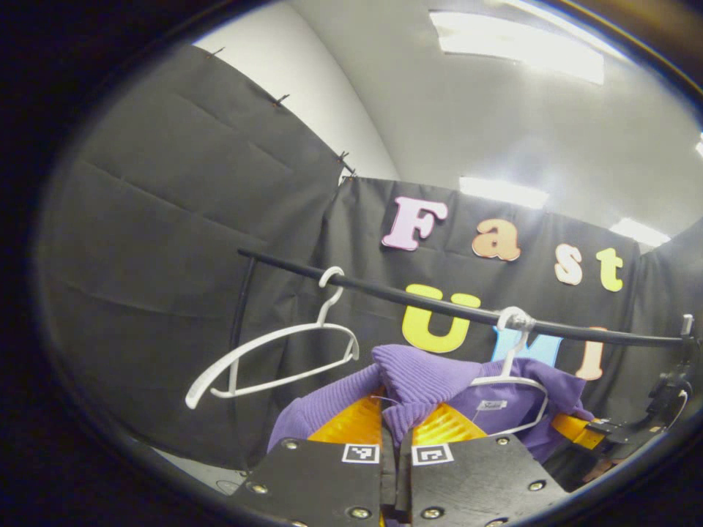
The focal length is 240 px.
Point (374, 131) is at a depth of 2240 millimeters.
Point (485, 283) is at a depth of 920 millimeters.
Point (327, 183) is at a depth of 1310 millimeters.
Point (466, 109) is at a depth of 1571 millimeters.
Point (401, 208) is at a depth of 1194 millimeters.
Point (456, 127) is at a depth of 1905 millimeters.
